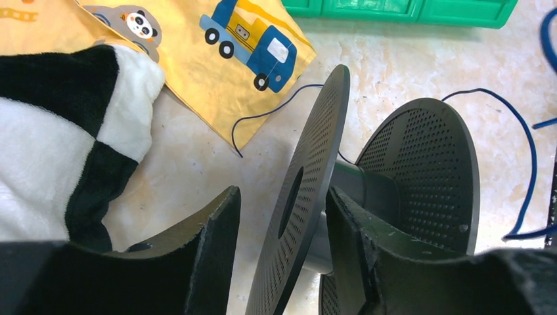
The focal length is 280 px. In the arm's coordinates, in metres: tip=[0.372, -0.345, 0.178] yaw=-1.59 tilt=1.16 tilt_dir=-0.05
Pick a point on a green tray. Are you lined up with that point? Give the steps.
Green tray: at (408, 13)
Where the gripper would land if it went straight down: (271, 217)
Error right in the image: about 0.160 m
Error up in the image: about 0.240 m
Image right, in the arm's axes = (cos(yaw), sin(yaw)) = (cos(-1.59), sin(-1.59)) = (-0.019, -1.000)
Image up, in the arm's axes = (-sin(yaw), cos(yaw)) = (1.000, -0.019)
Move = error right * image right + error up * image up = 0.160 * (-0.019, -1.000) + 0.240 * (1.000, -0.019) = (0.237, -0.165) m
Target = tip + move = (0.372, -0.345) + (0.237, -0.165) = (0.609, -0.510) m
Length of the move = sqrt(0.237^2 + (-0.165)^2) = 0.289 m
Lined up (within 0.02 m)? 0.289 >= 0.02, so no
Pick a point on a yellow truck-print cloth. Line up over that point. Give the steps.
Yellow truck-print cloth: at (230, 49)
Where the gripper would land if it went straight down: (271, 217)
Error right in the image: about -0.048 m
Error up in the image: about 0.174 m
Image right, in the arm's axes = (cos(yaw), sin(yaw)) = (cos(-1.59), sin(-1.59)) = (-0.019, -1.000)
Image up, in the arm's axes = (-sin(yaw), cos(yaw)) = (1.000, -0.019)
Move = error right * image right + error up * image up = -0.048 * (-0.019, -1.000) + 0.174 * (1.000, -0.019) = (0.175, 0.045) m
Target = tip + move = (0.372, -0.345) + (0.175, 0.045) = (0.547, -0.300) m
Length of the move = sqrt(0.175^2 + 0.045^2) = 0.181 m
Lined up before moving (within 0.02 m)? 0.181 >= 0.02, so no
